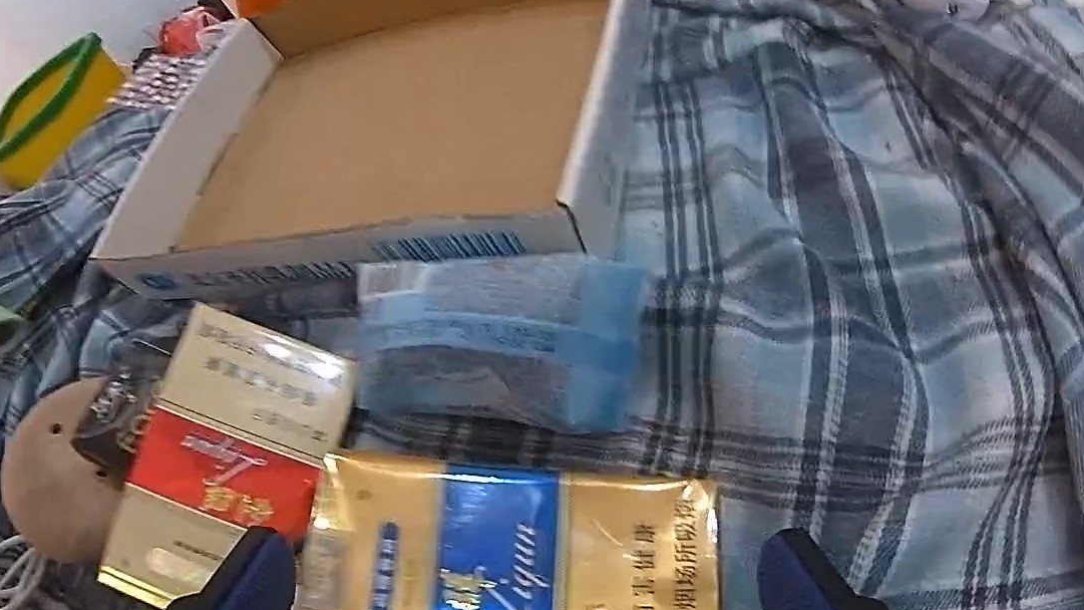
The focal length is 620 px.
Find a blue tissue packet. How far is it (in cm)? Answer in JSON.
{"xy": [496, 337], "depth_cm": 14.1}
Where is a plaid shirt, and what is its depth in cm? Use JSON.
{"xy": [928, 185], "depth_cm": 15.1}
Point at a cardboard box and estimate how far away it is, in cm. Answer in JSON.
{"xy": [597, 106], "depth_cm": 16.1}
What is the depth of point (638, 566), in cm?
11.8
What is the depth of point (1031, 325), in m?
0.12
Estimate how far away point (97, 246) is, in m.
0.22
